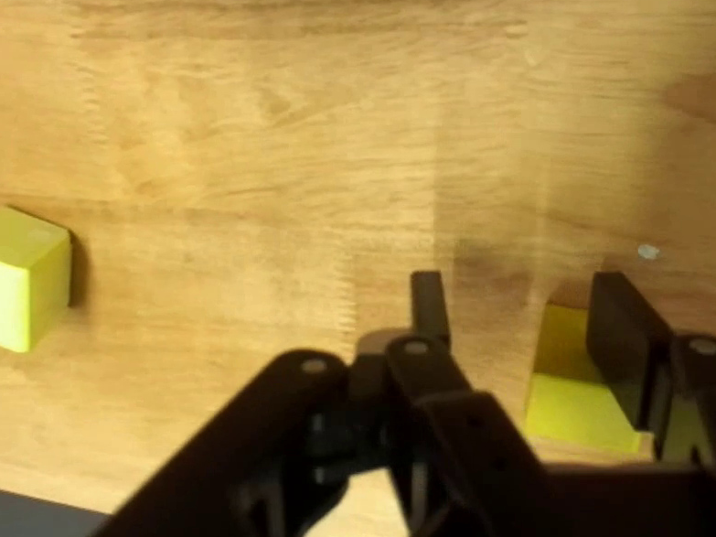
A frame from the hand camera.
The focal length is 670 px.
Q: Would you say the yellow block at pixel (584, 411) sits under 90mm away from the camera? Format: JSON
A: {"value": false}
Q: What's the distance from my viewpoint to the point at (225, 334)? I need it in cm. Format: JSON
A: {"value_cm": 23.6}
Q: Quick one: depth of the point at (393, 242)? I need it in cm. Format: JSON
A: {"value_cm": 19.9}
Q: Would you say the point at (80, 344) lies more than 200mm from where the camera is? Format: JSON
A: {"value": true}
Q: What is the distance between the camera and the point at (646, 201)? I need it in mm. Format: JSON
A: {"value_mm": 168}
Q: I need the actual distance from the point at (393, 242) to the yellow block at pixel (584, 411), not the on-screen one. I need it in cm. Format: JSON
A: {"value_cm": 7.1}
